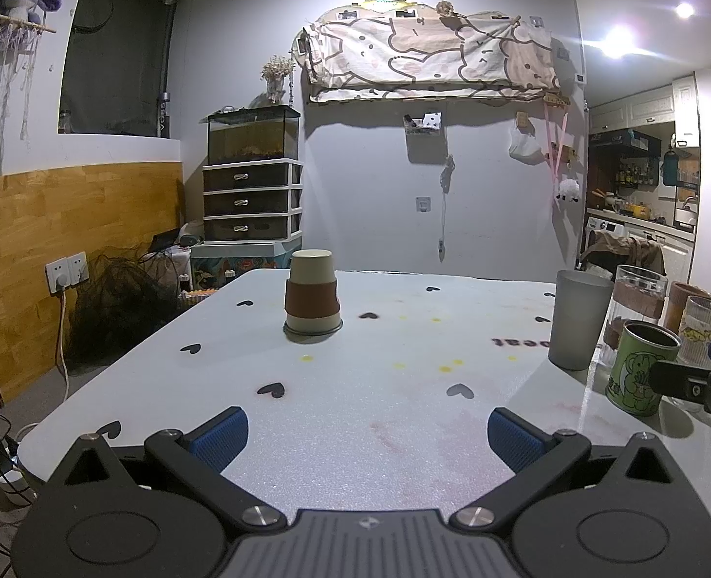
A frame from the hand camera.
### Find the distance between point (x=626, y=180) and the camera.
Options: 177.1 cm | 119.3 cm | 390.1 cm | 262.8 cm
262.8 cm

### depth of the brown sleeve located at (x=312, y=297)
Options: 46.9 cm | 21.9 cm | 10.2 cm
46.9 cm

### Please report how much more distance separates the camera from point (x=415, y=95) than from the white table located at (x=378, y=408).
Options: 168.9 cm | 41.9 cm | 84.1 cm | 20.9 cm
84.1 cm

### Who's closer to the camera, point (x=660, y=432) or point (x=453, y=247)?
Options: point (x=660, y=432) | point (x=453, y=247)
point (x=660, y=432)

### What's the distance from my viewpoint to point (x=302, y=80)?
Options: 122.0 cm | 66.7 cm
122.0 cm

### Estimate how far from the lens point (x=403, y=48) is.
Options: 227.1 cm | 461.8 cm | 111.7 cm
111.7 cm

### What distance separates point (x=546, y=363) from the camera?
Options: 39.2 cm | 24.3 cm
39.2 cm

